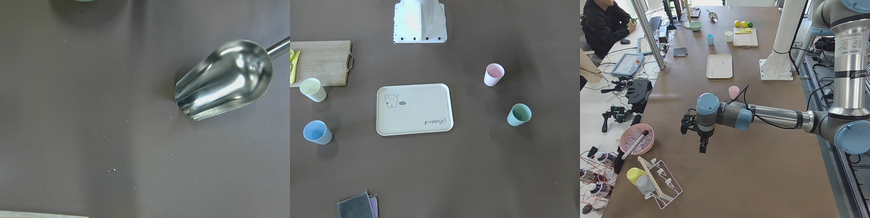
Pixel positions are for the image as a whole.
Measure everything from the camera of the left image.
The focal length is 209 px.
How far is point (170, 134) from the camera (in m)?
0.354
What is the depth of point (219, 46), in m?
0.350
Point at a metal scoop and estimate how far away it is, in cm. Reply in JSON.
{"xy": [226, 79], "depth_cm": 32.4}
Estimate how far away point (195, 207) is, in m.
0.355
